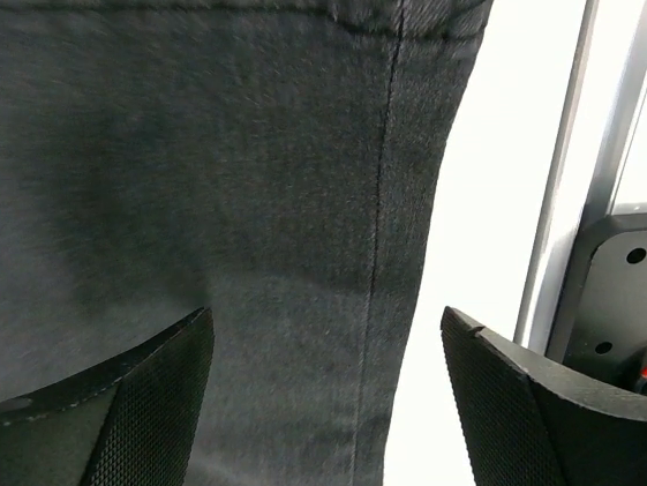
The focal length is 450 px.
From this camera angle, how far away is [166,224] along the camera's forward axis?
5.44 inches

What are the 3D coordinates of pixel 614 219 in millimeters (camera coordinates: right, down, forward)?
(93, -7, 141)

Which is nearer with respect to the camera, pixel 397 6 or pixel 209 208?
pixel 397 6

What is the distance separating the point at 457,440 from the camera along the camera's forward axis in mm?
197

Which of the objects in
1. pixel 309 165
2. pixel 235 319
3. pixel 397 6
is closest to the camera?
pixel 397 6

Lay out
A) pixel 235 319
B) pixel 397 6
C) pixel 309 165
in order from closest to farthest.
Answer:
pixel 397 6, pixel 309 165, pixel 235 319

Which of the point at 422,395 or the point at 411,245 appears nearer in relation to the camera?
the point at 411,245

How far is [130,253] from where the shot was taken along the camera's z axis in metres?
0.143

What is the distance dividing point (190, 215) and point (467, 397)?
0.095 m

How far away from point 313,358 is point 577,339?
98 mm

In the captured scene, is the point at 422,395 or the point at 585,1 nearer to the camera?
the point at 585,1

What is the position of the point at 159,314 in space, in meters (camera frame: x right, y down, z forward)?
(-0.057, 0.025, 0.157)

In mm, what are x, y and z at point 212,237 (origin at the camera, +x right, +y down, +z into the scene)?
(-34, -2, 141)

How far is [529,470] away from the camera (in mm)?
82

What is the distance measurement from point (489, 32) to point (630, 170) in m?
0.063

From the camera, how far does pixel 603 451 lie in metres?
0.059

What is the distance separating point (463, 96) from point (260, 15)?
0.187ft

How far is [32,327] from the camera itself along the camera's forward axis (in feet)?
0.524

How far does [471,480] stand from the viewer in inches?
8.36

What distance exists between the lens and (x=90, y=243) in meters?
0.141

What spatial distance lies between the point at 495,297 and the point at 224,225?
0.317 ft

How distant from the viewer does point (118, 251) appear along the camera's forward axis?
142mm

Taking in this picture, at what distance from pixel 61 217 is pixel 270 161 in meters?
0.066
